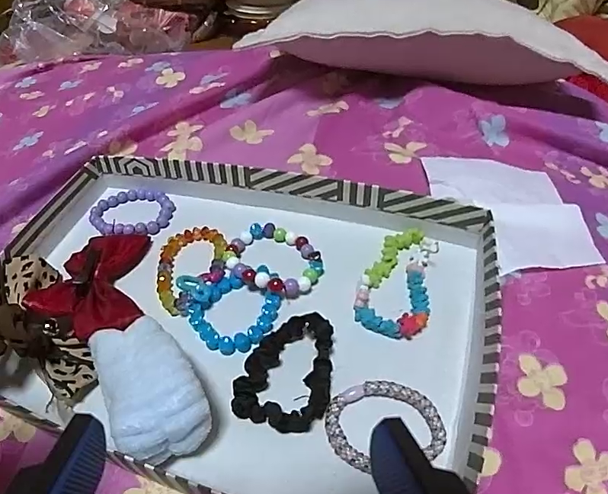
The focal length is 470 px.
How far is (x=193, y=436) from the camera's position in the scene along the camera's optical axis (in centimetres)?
20.5

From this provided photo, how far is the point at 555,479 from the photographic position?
20.4 centimetres

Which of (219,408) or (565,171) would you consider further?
(565,171)

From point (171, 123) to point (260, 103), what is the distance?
0.101 metres

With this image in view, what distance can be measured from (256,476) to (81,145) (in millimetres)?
412

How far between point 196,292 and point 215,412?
0.268 ft

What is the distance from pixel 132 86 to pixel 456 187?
1.475 feet

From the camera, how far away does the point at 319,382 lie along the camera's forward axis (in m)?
0.245

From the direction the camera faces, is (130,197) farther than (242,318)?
Yes

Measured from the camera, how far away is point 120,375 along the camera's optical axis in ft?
0.703

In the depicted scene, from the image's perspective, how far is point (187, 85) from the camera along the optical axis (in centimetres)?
56.9

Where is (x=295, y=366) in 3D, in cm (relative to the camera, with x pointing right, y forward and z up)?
(-0.4, 26.2, -6.8)

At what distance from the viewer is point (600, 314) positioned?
0.286m

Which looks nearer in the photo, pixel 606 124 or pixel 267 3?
pixel 606 124

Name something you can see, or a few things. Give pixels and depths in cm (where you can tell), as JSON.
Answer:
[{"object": "silver hair tie", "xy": [334, 427]}, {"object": "red bow", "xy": [95, 287], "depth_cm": 28.0}, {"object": "black scrunchie", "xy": [283, 371], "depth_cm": 26.0}, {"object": "striped tray", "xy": [488, 314], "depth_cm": 25.7}, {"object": "purple bracelet", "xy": [131, 209]}, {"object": "pale blue fluffy scrunchie", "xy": [154, 390], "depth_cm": 20.3}]

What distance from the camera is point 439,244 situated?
0.332 m

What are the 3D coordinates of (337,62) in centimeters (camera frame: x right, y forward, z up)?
(4.3, 49.6, 20.8)

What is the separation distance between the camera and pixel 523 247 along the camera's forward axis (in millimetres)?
325
